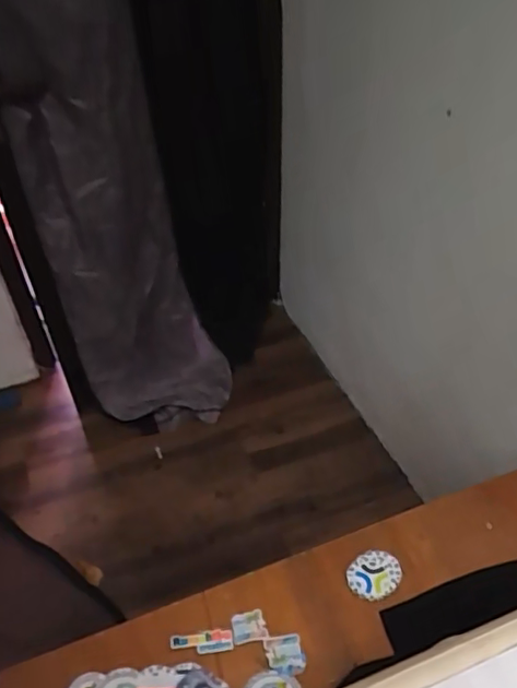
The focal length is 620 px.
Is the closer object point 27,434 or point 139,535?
point 139,535

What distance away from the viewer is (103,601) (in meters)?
1.014

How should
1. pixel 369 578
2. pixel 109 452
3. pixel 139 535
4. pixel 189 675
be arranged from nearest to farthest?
pixel 189 675, pixel 369 578, pixel 139 535, pixel 109 452

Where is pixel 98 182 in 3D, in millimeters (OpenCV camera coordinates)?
(-383, -384, 1507)

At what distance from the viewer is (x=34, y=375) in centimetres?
210.4

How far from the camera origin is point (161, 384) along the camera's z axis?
1.998 metres

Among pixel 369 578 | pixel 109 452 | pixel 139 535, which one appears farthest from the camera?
pixel 109 452

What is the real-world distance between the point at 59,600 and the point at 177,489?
771 millimetres

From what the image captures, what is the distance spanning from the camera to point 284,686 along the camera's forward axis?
2.136 ft

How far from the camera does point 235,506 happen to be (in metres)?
1.702

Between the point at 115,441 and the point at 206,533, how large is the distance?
430 millimetres

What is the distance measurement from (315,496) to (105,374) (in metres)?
0.746

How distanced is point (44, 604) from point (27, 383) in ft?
4.060

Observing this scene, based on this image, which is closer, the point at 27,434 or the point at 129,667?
the point at 129,667

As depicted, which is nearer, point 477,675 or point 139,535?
point 477,675

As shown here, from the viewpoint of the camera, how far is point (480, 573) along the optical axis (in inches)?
29.09

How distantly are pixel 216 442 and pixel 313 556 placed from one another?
1150 millimetres

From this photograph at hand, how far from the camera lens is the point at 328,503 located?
1.725 metres

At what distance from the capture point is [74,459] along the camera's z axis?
1859 millimetres

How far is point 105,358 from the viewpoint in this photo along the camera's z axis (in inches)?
73.78

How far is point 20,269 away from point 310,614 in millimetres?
1363

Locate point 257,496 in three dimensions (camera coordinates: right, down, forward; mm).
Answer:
(-3, 437, 1735)

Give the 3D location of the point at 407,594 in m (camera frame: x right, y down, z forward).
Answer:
(0.181, 0.305, 0.732)
